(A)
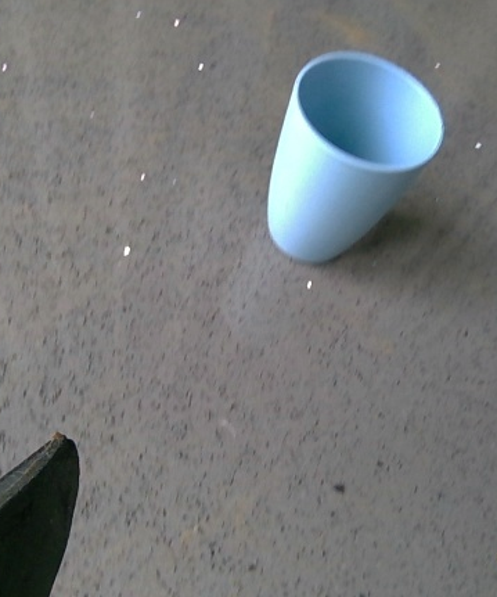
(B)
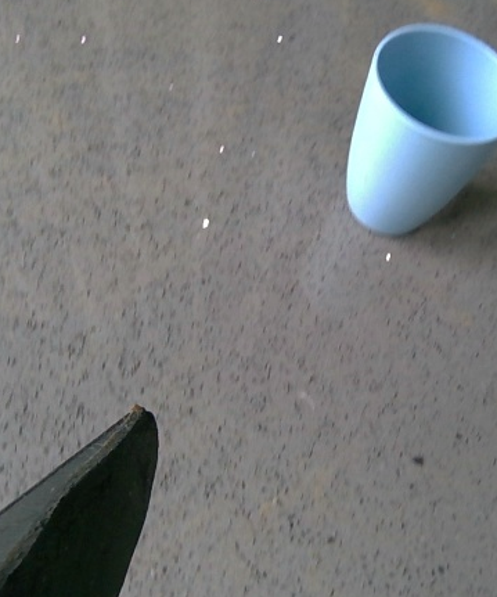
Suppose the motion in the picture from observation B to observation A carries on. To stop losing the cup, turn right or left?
left

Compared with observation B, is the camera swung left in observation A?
no

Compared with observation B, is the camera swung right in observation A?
yes

